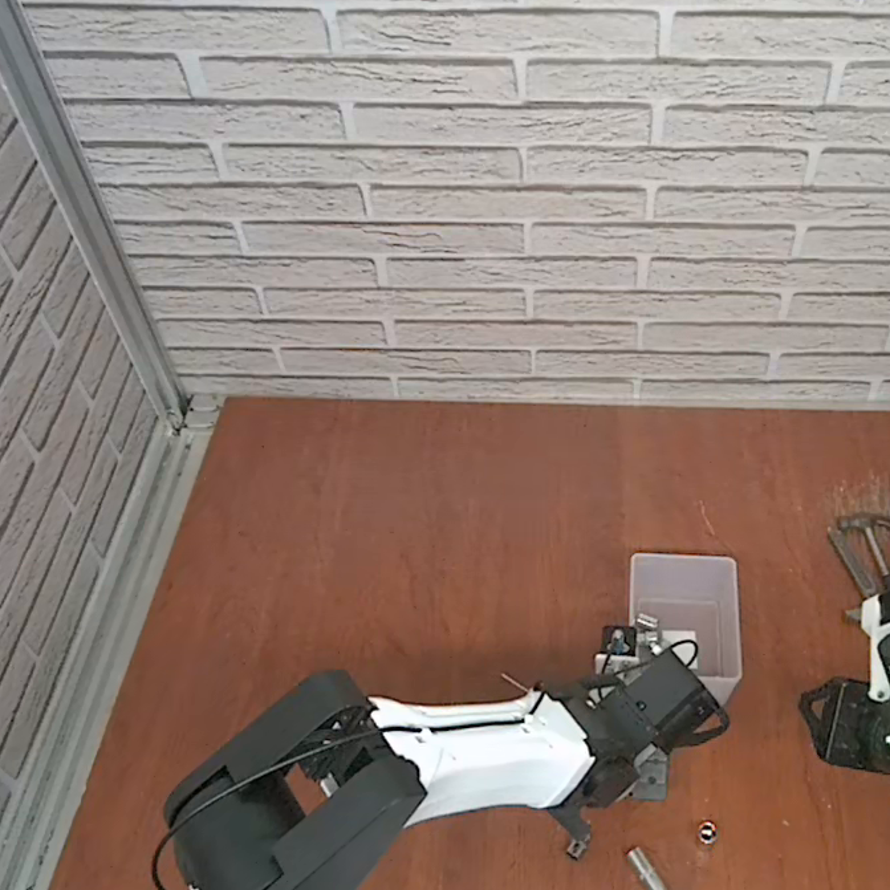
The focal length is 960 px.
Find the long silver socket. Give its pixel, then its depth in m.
(641, 865), 0.860 m
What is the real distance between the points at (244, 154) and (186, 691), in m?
0.56
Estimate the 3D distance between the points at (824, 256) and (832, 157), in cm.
12.5
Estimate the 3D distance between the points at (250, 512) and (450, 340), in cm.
31.7
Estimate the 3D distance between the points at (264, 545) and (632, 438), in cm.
45.8
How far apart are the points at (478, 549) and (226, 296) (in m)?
0.43
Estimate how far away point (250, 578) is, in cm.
106.8
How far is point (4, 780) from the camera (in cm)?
92.6
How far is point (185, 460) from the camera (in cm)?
119.8
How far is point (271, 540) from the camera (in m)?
1.10
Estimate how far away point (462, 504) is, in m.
1.13
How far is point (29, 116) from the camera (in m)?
0.93
